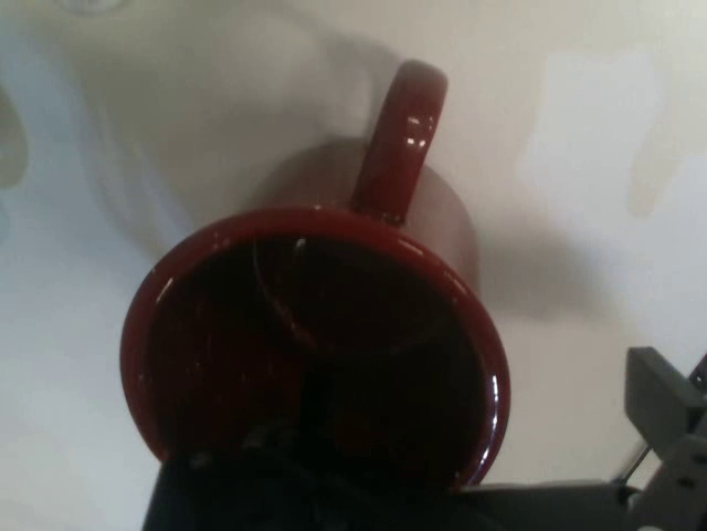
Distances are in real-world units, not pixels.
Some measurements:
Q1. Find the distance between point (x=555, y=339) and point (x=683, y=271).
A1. ~4.9 centimeters.

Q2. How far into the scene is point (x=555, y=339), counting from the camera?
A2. ~24.7 centimeters.

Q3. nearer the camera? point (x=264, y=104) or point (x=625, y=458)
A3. Point (x=264, y=104).

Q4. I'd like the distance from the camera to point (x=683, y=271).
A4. ~23.0 centimeters.

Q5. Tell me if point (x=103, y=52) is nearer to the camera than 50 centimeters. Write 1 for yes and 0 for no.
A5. 1

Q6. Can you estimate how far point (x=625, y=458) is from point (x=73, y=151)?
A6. ~23.8 centimeters.

